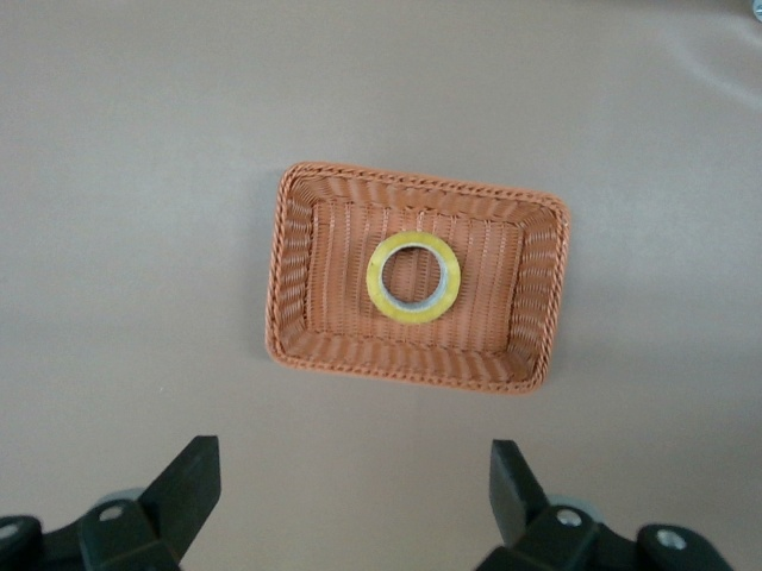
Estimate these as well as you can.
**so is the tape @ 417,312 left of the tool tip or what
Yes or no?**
no

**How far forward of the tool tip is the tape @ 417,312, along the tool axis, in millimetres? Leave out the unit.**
398

